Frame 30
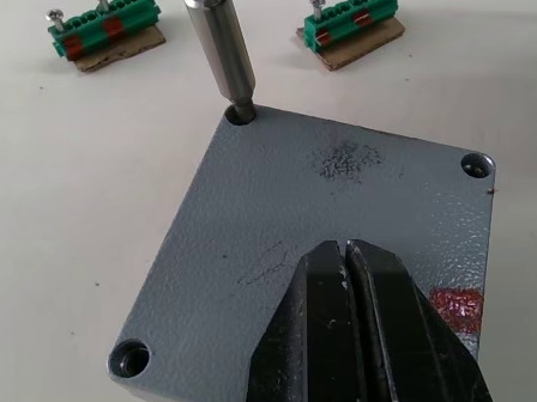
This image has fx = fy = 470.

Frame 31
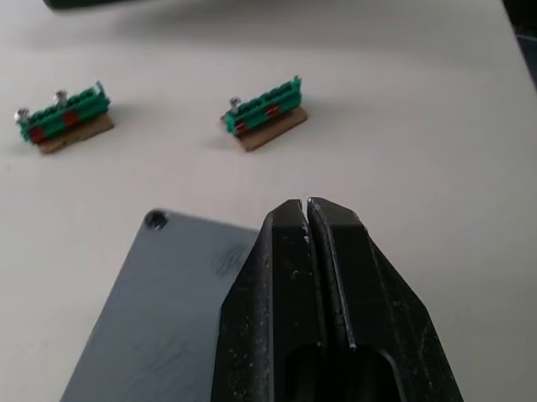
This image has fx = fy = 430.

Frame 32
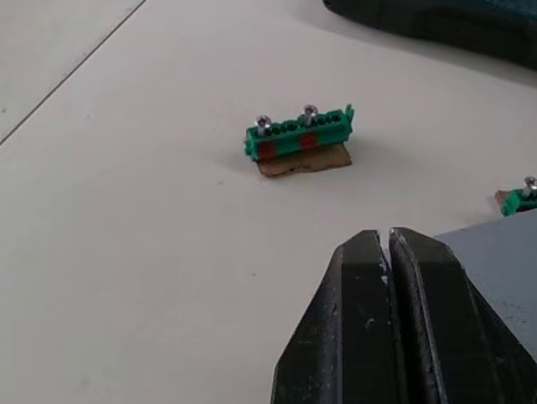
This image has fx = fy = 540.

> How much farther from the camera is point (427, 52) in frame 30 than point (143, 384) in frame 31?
9.9 centimetres
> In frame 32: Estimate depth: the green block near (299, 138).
roughly 22.6 centimetres
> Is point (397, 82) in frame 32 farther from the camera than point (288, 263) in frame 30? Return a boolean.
true
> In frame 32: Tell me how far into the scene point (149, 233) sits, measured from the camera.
roughly 21.1 centimetres
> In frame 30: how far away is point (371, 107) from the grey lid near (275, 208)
roughly 10.7 centimetres
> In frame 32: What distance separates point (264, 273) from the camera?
roughly 20.3 centimetres
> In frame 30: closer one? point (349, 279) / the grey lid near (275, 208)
point (349, 279)
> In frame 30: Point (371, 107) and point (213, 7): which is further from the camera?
point (371, 107)
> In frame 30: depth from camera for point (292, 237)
roughly 10.5 centimetres
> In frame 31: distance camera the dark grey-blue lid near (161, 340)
roughly 12.1 centimetres
